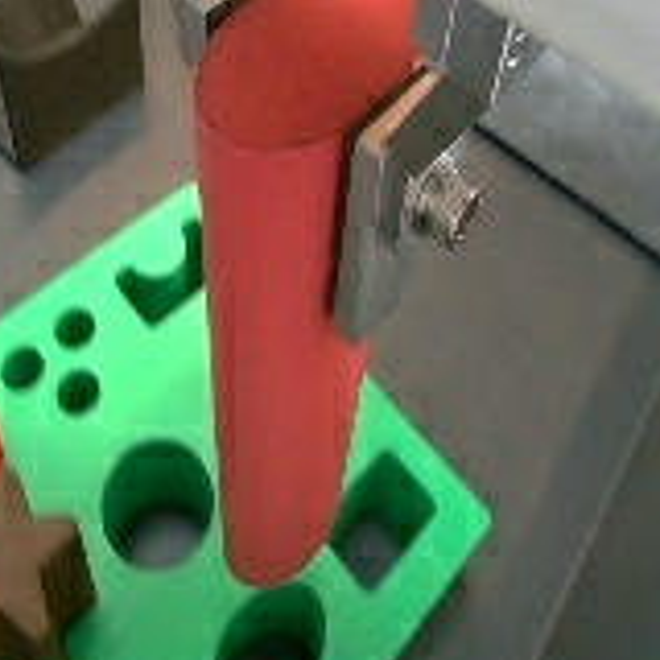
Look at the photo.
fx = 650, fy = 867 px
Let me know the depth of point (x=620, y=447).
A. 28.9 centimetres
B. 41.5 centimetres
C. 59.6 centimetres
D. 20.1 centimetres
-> B
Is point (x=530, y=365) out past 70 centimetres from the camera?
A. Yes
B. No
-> B
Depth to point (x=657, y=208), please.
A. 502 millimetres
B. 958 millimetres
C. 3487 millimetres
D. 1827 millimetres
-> A
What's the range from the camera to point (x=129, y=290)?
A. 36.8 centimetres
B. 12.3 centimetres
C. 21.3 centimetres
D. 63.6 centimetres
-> A
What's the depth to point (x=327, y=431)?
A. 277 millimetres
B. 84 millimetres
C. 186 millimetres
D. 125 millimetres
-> C
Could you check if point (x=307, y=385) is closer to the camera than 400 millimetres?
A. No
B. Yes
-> B
